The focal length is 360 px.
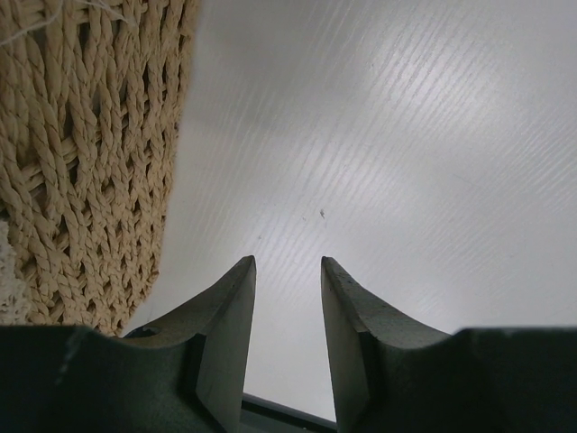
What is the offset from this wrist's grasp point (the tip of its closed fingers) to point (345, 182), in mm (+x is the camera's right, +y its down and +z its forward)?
(36, -41, 70)

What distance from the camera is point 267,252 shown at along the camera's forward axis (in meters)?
0.264

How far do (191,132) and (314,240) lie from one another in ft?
0.357

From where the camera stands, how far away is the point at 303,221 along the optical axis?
9.55 inches

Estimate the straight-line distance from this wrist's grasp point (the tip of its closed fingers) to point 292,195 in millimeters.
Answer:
88

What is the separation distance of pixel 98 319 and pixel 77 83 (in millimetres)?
142

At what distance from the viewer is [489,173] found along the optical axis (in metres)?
0.203

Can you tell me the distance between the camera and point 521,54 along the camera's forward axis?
165 mm

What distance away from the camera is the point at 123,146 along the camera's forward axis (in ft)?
0.490

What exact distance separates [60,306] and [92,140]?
0.233ft

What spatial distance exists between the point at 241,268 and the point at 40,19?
0.088 metres

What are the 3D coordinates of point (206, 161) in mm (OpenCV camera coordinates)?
(-53, -38, 223)

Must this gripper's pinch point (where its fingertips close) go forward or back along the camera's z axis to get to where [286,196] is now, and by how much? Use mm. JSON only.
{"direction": "forward", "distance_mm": 82}

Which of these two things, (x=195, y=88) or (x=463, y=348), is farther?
(x=195, y=88)

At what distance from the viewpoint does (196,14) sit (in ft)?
0.534

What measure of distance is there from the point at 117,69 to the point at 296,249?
16.9 centimetres

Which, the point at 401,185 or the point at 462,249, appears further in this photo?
the point at 462,249

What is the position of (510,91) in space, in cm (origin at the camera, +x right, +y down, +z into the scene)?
(11.1, -6.5, 17.5)

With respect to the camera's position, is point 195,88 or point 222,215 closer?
point 195,88

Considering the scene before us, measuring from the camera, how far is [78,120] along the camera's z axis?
10.8cm

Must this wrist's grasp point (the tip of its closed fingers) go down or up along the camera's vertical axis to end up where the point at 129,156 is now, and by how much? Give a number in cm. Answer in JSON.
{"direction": "up", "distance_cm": 4.8}

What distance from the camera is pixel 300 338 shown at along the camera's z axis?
0.325 m

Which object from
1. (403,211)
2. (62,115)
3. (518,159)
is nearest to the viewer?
(62,115)

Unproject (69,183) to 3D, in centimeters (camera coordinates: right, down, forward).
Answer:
(-7.5, -1.3, 11.9)

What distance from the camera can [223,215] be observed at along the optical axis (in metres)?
0.248

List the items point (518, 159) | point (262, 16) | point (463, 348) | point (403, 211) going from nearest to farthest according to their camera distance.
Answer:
1. point (463, 348)
2. point (262, 16)
3. point (518, 159)
4. point (403, 211)

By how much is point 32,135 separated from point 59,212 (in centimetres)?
3.1
